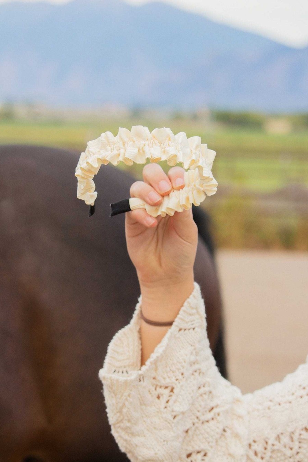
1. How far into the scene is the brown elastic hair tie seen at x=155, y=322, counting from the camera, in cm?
103.2
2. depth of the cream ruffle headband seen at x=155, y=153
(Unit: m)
0.844
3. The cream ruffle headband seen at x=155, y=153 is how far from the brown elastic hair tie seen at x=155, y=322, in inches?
11.3
